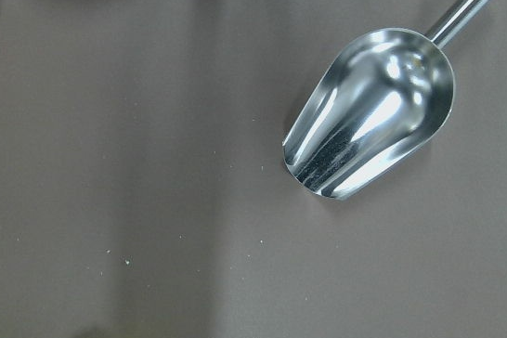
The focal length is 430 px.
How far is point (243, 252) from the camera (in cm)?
37.2
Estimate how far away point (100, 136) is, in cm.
38.2
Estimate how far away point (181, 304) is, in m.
0.373
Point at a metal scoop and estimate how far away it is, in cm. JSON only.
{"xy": [371, 111], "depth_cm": 34.9}
